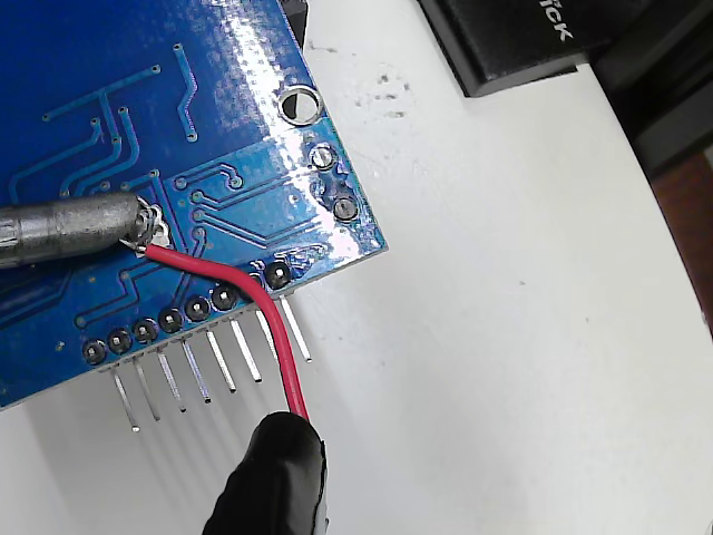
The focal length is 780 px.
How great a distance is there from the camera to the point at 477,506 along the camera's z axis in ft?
0.692

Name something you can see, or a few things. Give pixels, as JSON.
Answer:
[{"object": "ring terminal", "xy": [158, 232]}]

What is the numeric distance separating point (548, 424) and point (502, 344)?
0.091ft

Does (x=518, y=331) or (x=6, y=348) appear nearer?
(x=6, y=348)

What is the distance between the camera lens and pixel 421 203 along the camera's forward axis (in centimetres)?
22.3

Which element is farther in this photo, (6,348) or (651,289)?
(651,289)

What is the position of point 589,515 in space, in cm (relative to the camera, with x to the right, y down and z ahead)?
(6.5, 7.5, 21.5)

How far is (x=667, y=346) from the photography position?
22.9cm

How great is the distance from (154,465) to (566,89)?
0.172 m

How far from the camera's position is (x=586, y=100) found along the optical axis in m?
0.238

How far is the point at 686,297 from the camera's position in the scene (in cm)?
23.2

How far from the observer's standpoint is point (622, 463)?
22.0 cm

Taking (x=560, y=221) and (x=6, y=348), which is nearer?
(x=6, y=348)

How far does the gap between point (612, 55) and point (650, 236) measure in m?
0.060

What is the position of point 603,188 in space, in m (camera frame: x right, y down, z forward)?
(0.072, -0.026, 0.234)

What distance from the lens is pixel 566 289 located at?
226mm

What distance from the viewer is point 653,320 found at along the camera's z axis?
22.9 centimetres

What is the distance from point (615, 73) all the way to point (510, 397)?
109mm
